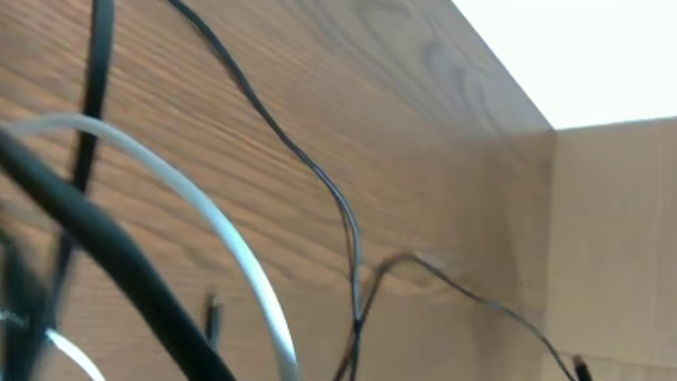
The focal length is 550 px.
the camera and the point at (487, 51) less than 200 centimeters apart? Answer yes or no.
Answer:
Yes.
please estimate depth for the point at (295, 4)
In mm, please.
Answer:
421 millimeters.
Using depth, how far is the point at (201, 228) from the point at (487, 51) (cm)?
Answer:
56.4 centimeters.
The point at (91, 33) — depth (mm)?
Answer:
277 millimeters.
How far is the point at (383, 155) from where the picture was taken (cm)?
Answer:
53.0 centimeters.
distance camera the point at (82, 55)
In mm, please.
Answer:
273 millimeters.
